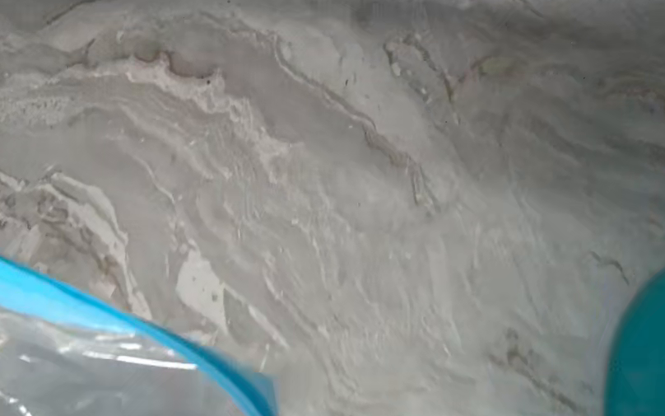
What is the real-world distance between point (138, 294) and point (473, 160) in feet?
0.533

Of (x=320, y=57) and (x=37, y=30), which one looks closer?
(x=320, y=57)

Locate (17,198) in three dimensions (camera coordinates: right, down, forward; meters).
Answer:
(-0.167, -0.005, 0.277)

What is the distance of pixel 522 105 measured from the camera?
9.55 inches

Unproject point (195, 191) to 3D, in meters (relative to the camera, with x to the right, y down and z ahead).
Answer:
(-0.067, -0.008, 0.260)

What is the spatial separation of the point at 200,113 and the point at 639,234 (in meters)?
0.196

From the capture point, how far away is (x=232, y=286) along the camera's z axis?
0.249m

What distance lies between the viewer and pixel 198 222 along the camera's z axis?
0.258 metres

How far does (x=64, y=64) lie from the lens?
0.287m

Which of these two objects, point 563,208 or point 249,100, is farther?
point 249,100

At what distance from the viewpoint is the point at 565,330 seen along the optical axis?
0.225 meters

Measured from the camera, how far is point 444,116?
247mm

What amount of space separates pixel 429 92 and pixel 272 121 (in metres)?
0.073

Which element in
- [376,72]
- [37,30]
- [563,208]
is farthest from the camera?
[37,30]

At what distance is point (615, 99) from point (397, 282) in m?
0.114

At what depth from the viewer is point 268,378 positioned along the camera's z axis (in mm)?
240

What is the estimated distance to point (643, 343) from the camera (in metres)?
0.123

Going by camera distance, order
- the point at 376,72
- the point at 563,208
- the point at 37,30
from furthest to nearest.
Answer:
the point at 37,30 > the point at 376,72 > the point at 563,208

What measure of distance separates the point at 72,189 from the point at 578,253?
0.772ft

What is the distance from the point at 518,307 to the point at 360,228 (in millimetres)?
69

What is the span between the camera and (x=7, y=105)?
0.947ft

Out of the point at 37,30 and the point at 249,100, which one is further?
the point at 37,30

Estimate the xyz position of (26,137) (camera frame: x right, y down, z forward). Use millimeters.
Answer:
(-167, -36, 283)
